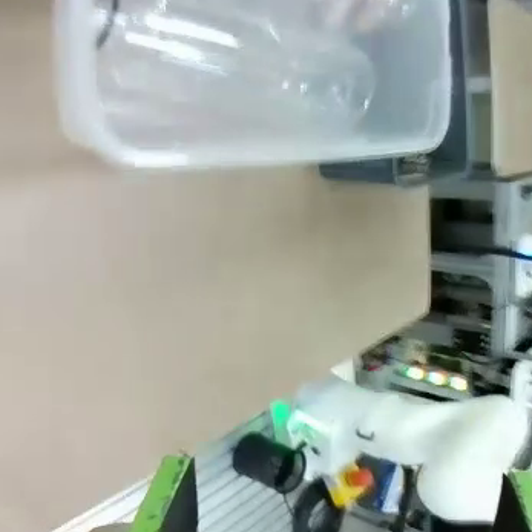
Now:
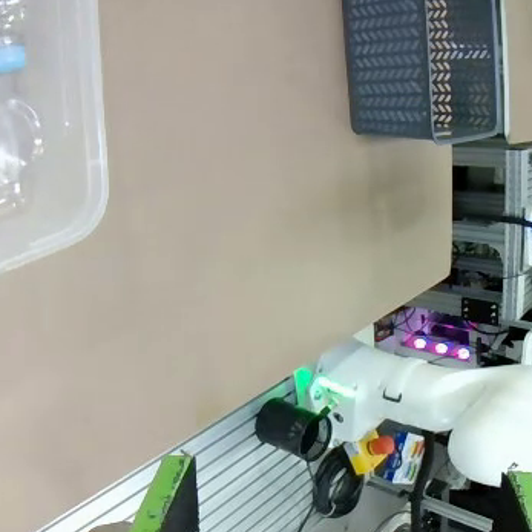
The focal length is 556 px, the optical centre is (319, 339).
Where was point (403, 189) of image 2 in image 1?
[377, 229]
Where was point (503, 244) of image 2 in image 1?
[493, 276]
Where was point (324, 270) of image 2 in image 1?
[293, 311]
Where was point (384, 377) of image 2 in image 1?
[358, 415]
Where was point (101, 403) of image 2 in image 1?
[72, 439]
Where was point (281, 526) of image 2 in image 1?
out of view
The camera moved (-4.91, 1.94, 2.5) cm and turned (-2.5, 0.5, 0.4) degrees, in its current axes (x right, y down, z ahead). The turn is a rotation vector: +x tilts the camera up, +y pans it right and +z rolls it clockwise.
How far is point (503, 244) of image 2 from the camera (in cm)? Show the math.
Match in image 1: (493, 276)
Lens distortion: too large to triangulate
Depth ≈ 182.4 cm
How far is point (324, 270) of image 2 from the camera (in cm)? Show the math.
Match in image 1: (293, 311)
Lens distortion: small
Corrected for the turn = (293, 311) rotated by (2.5, -0.5, -0.4) degrees = (288, 287)
Disparity in x = 288 - 324 = -36 px
Pixels from centre = 288 - 319 = -31 px
Depth = (focal length × move right - pixels from centre × move ahead) / disparity = (556 × (-4.91) - (-31) × 2.5) / (-36) = (-2729.96 - (-77.5)) / (-36) = -2652.46 / (-36) = 73.7 cm
